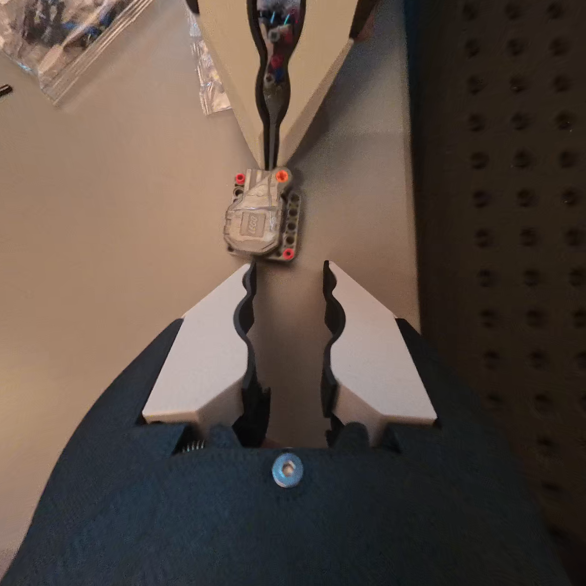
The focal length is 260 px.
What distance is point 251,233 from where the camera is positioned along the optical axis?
5.32 inches

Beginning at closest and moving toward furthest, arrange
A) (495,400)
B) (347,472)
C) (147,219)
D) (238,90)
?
(347,472)
(238,90)
(495,400)
(147,219)

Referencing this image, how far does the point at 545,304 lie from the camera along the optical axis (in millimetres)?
136

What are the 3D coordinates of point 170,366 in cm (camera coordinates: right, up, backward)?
(-3.6, -2.1, -7.4)

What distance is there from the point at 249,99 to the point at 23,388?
21.0cm

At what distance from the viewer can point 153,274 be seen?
15.9 centimetres

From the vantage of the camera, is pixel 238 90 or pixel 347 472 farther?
pixel 238 90

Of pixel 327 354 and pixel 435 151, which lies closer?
pixel 327 354

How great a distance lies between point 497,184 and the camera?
0.461 feet

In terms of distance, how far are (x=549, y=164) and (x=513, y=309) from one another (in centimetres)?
8.1

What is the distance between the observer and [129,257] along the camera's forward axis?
160 mm

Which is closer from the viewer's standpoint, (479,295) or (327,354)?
(327,354)

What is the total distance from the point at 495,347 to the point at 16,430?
0.28m

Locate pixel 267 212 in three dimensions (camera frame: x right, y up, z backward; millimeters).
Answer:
(-14, 43, -137)

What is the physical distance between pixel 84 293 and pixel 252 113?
146 mm

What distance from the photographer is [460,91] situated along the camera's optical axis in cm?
14.4

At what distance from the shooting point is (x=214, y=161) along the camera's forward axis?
16.3cm

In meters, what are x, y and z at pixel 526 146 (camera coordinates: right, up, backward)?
(0.127, 0.080, -0.141)

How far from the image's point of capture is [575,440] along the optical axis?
5.17 inches

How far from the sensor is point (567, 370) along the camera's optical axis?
0.438 ft

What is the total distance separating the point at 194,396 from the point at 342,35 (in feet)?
0.45

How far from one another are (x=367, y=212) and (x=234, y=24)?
107mm

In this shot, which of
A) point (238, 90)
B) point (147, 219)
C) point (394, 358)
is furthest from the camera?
point (147, 219)
